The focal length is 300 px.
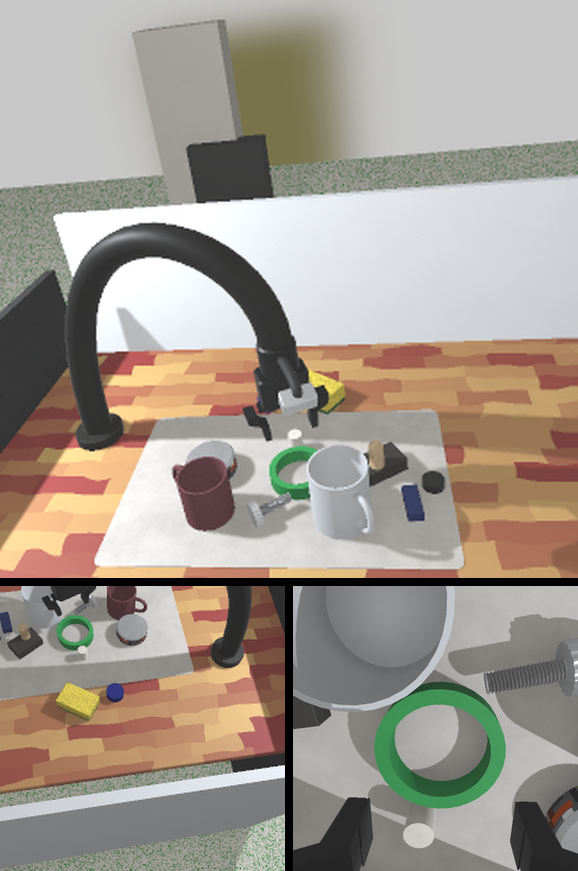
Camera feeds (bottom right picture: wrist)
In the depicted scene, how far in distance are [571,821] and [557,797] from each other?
0.030m

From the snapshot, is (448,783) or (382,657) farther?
(448,783)

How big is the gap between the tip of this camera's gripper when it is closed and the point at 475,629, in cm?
13.8

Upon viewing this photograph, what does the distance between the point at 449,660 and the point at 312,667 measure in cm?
10.0

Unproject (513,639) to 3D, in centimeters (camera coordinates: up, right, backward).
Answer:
(6.5, 5.6, -21.6)

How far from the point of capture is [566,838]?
0.234 m

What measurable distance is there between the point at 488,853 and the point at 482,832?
0.083 feet

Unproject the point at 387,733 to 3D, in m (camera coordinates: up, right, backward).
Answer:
(-0.003, -0.035, -0.222)

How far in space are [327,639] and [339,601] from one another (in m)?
0.031

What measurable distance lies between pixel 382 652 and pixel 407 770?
0.321 ft

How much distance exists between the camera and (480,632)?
0.708ft

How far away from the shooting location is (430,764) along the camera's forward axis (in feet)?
0.841

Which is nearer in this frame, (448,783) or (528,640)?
(528,640)

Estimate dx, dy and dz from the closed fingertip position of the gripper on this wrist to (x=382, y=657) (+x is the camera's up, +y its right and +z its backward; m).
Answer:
(0.095, -0.041, -0.081)

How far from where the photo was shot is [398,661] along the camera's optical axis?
0.730 feet

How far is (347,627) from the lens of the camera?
0.216m

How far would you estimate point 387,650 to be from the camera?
8.66 inches

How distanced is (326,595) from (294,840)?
0.729 ft

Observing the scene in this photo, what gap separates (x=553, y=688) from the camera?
0.227m

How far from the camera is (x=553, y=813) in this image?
0.252 m

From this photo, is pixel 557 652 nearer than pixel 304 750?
Yes

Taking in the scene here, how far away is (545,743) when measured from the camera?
24.4 cm

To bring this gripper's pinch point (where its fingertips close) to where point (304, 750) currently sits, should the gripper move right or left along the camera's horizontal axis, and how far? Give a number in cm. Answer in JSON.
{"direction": "left", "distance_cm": 11.3}

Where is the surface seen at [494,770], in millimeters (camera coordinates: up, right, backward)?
(-32, 45, -228)
